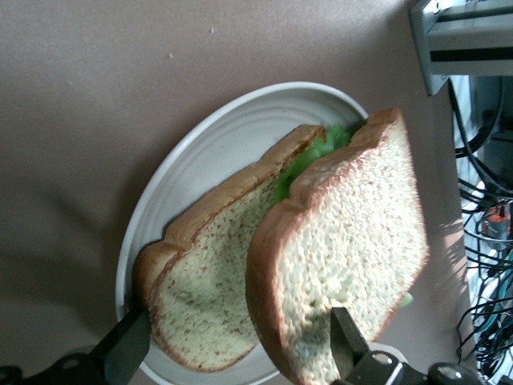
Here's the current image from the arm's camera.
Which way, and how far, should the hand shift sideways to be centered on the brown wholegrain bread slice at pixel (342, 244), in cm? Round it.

For the brown wholegrain bread slice at pixel (342, 244): 5 centimeters to the right.

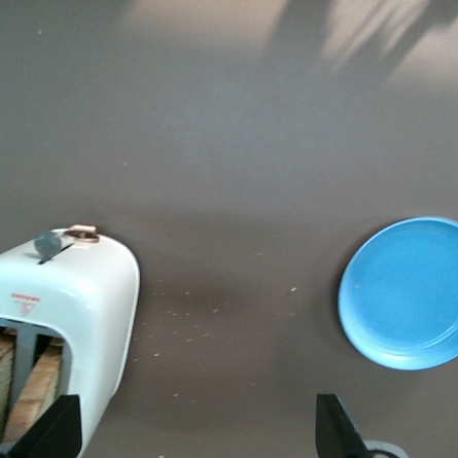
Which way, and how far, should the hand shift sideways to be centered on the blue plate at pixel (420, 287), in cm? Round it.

For the blue plate at pixel (420, 287): 26 centimeters to the right.

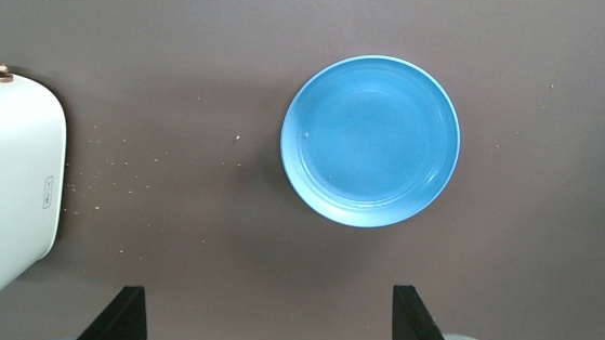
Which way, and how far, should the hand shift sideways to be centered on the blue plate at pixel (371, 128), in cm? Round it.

For the blue plate at pixel (371, 128): 10 centimeters to the right.

